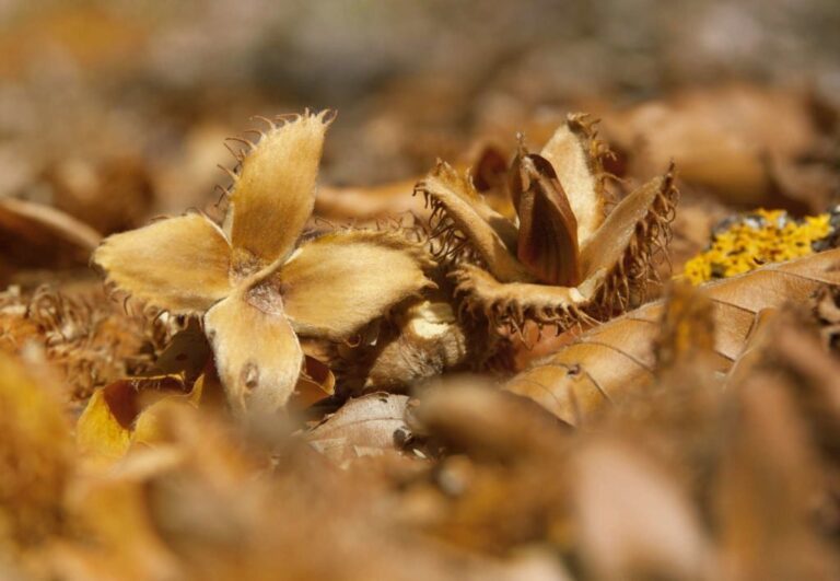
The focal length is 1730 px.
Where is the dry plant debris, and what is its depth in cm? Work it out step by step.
Position in the image: (267, 269)
Endpoints: (116, 286), (421, 250)
Apparent span = sqrt((421 - 116)**2 + (286 - 250)**2) = 307 px
True span ~ 3.7 cm
Depth = focal length * true span / apparent span = 1730 * 3.7 / 307 = 20.9 cm
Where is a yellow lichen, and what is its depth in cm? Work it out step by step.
Position in the image: (757, 244)
Endpoints: (684, 269), (830, 217)
Apparent span = sqrt((830 - 684)**2 + (269 - 217)**2) = 155 px
True span ~ 2.3 cm
Depth = focal length * true span / apparent span = 1730 * 2.3 / 155 = 25.7 cm
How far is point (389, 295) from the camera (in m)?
0.21
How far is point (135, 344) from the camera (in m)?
0.25
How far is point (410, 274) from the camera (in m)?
0.21
